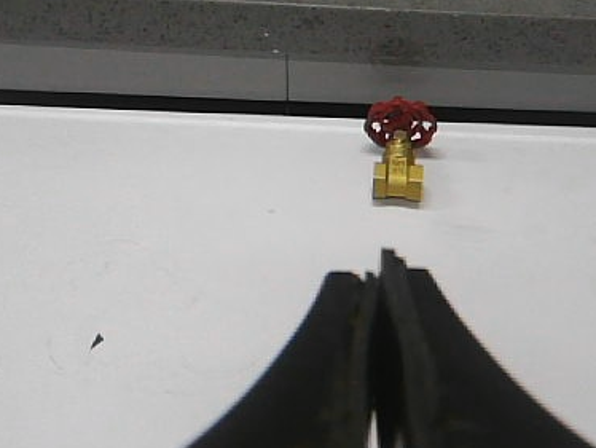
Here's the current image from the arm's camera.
What's the range from the camera to the spot at pixel (x=547, y=123) (centimeters)? -> Roughly 60.3 centimeters.
camera to the spot at pixel (x=558, y=286) distance pls
Report lengths in centimeters. -> Roughly 46.9 centimeters.
distance from camera to the spot at pixel (x=168, y=209) (centimeters)? -> Roughly 53.0 centimeters.
camera to the spot at pixel (x=149, y=399) distance pls
Report lengths in centimeters. -> Roughly 41.7 centimeters.
How distant is the spot at pixel (x=58, y=150) from the spot at pixel (x=287, y=0) (centimeters)? -> Roughly 19.7 centimeters.
Give me the depth of the spot at pixel (x=58, y=150). Report lengths in centimeters. -> Roughly 58.2 centimeters.
Guess how far the spot at pixel (x=380, y=172) is from the lens. Report lengths in centimeters. -> Roughly 52.3 centimeters.
